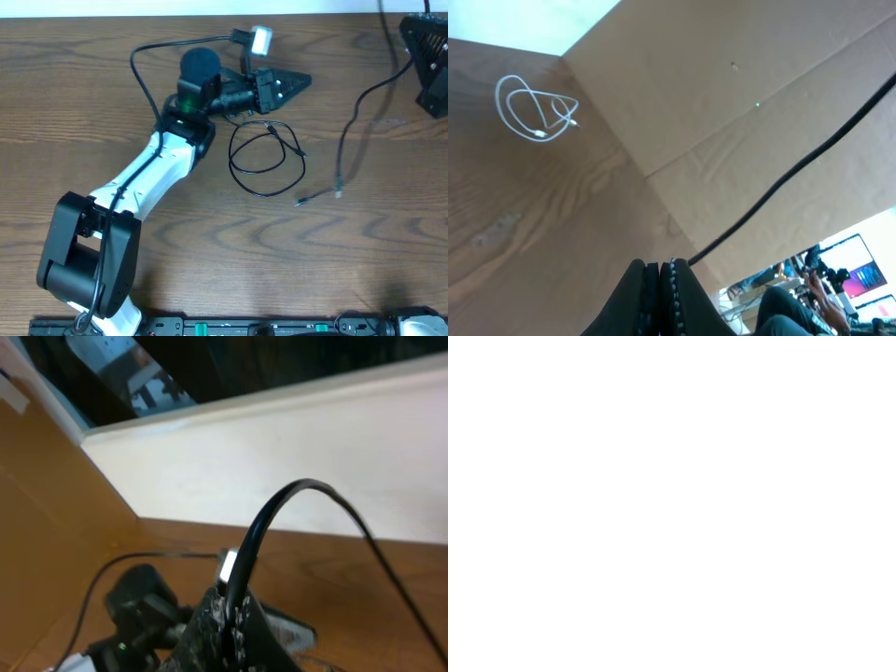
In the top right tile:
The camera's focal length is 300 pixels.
[request] Tell me which of the cardboard wall @ (x=734, y=121) and the spot at (x=541, y=30) is more distant from the lens. Use a full sentence.
[reply] Between the cardboard wall @ (x=734, y=121) and the spot at (x=541, y=30), the more distant from the lens is the cardboard wall @ (x=734, y=121).
[request] What is the depth value of the spot at (x=747, y=193)? No need to be exact. Tell me briefly.
[reply] The spot at (x=747, y=193) is at a depth of 84 centimetres.
[request] What depth does the camera see the spot at (x=483, y=31) at? No need to be exact. Use a full sentence.
[reply] Judging by eye, the spot at (x=483, y=31) is 52 centimetres from the camera.
[request] How far is the spot at (x=450, y=263) from me, looking through this camera? No need to be exact. Use a full sentence.
[reply] Along the camera's viewing axis, the spot at (x=450, y=263) is 30 centimetres out.
[request] Could you estimate how far the spot at (x=592, y=293) is from the camera? No need to be exact. Use a full sentence.
[reply] From the viewpoint of this photo, the spot at (x=592, y=293) is 45 centimetres away.
[request] I'm wondering how far the cardboard wall @ (x=734, y=121) is from the spot at (x=645, y=271). No need to be exact. Use a full sentence.
[reply] As the crow flies, the spot at (x=645, y=271) to the cardboard wall @ (x=734, y=121) is 75 centimetres.
